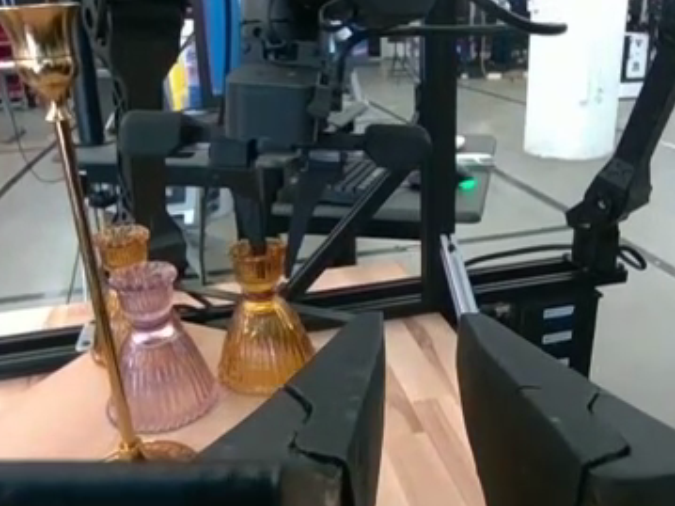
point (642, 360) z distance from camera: 2245 millimetres.
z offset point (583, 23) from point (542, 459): 4033 millimetres.
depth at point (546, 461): 67 millimetres.
